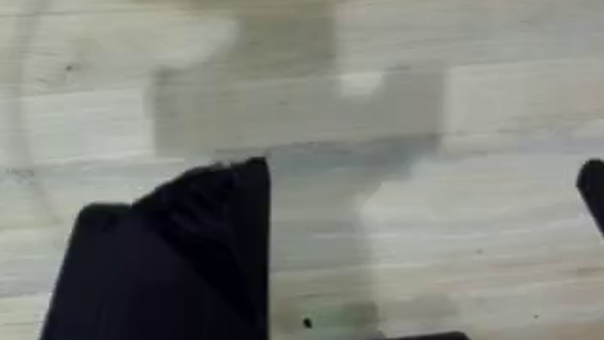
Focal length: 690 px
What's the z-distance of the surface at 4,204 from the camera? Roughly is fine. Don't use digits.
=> eighteen inches
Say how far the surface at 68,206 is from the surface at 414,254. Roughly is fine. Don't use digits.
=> ten inches
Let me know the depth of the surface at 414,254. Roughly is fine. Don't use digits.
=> twenty inches
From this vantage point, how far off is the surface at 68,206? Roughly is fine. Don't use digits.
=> eighteen inches
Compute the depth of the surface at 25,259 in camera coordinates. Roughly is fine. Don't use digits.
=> nineteen inches
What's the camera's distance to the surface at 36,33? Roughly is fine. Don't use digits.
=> seventeen inches
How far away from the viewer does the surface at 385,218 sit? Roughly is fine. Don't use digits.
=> twenty inches
